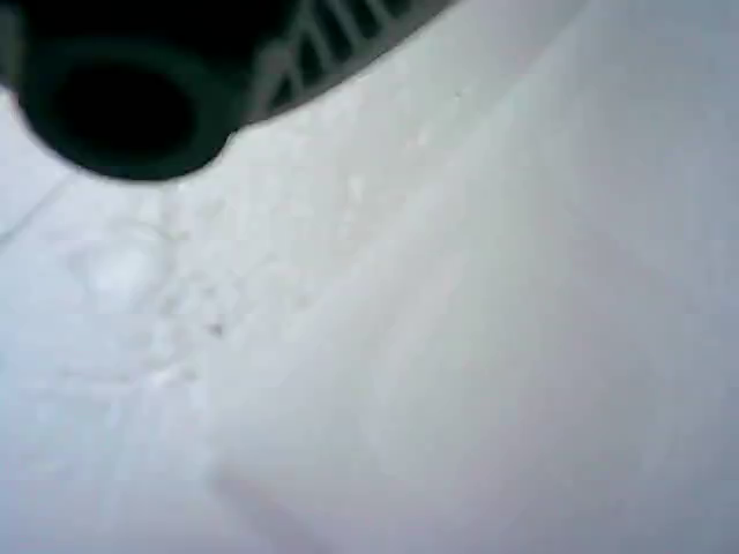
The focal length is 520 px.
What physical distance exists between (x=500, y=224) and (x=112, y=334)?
17.8cm

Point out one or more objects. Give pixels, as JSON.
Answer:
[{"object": "black cylinder", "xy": [117, 104]}]

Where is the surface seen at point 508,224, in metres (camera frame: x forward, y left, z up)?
(0.226, -0.055, 0.023)

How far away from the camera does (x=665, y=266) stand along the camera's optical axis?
23.2cm

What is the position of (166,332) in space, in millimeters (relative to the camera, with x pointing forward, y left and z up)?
(234, 96, -25)

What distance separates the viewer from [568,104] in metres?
0.214

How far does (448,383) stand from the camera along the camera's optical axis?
0.799 ft

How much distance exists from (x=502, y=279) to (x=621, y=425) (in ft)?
0.312

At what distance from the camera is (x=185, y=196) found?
0.219 metres

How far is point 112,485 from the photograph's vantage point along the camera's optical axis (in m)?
0.252

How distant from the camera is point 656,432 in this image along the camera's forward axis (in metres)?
0.252

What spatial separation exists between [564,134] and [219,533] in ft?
0.811

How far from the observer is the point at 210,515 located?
0.843 feet

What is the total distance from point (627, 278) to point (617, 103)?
0.248 ft

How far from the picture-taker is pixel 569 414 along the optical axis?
249 millimetres
